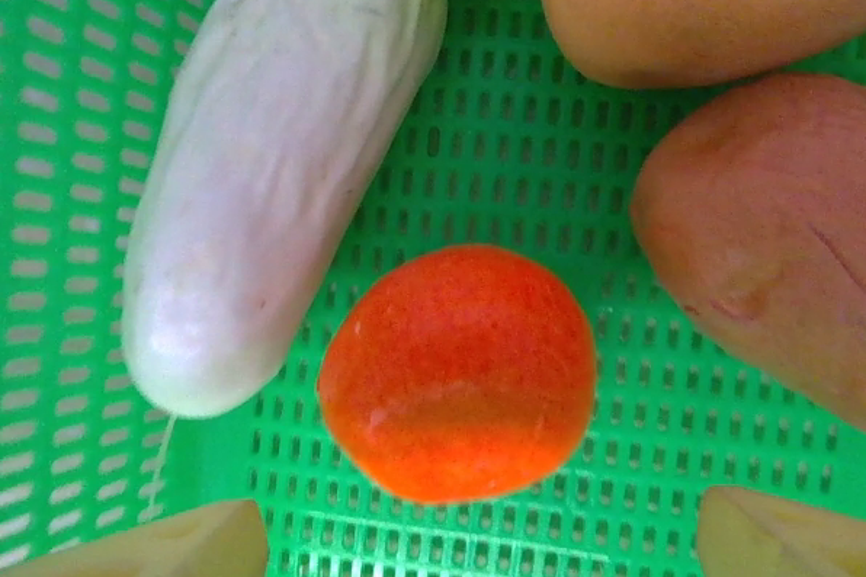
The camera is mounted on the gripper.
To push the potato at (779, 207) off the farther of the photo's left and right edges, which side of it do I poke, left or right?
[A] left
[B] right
[B] right
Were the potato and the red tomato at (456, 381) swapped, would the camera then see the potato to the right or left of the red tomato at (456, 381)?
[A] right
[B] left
[B] left
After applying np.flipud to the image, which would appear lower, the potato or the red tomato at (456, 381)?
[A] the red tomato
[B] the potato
[B] the potato
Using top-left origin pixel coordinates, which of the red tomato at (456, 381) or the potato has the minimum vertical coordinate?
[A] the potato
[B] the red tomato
[A] the potato
